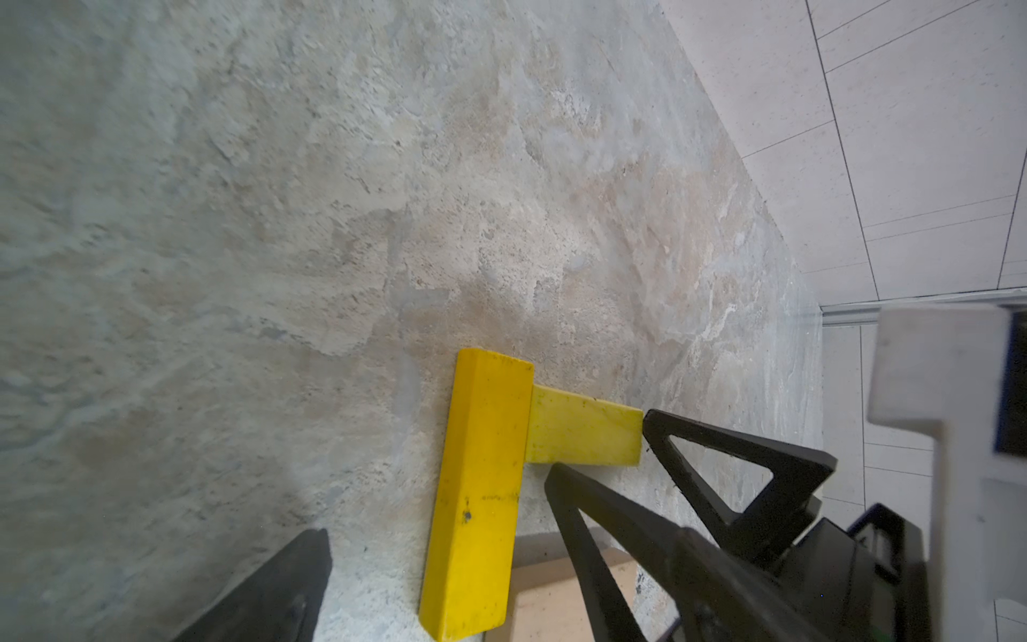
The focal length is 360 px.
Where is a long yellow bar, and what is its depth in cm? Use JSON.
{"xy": [465, 589], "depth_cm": 11.8}
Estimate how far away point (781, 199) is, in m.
0.449
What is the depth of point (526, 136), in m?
0.163
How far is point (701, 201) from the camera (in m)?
0.294
